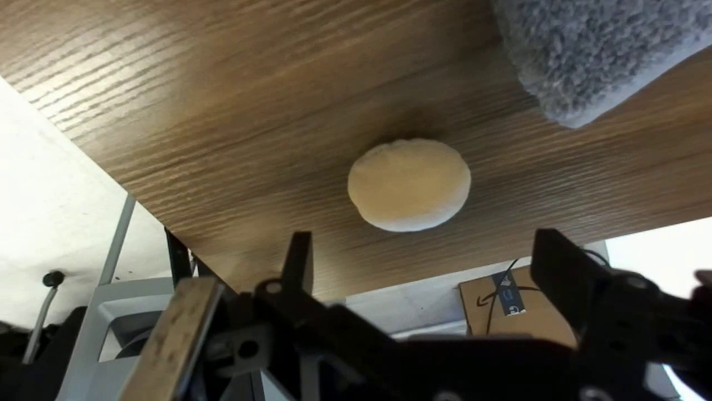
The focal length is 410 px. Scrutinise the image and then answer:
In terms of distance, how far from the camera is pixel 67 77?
0.17m

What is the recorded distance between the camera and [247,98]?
0.18 m

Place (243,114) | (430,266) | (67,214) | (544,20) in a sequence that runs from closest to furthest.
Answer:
(544,20)
(243,114)
(430,266)
(67,214)

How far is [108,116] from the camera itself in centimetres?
18.3

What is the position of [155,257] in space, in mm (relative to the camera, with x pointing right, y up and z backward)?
(-683, -191, -1398)

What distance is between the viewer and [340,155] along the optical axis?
197mm

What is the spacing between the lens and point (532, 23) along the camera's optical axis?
0.13 m

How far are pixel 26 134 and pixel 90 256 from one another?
0.49m

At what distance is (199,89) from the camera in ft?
0.57

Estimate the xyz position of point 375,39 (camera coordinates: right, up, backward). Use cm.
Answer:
(0.8, 6.3, -15.8)

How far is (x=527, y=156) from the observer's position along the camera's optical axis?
0.647 feet

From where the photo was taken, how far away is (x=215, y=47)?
0.16 m

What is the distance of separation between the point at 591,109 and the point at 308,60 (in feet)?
0.34

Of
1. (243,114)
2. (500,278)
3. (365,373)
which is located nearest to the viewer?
(365,373)

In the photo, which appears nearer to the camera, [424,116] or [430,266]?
[424,116]

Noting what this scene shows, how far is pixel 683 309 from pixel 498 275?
163.8 centimetres

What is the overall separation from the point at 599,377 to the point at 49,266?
1728 mm

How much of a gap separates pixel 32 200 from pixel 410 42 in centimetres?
141.6

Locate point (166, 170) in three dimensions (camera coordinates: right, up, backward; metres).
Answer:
(-0.095, 0.015, -0.206)

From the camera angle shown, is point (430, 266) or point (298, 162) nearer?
point (298, 162)

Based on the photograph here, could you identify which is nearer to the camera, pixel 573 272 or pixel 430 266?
pixel 573 272

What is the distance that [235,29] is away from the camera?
15.6 centimetres
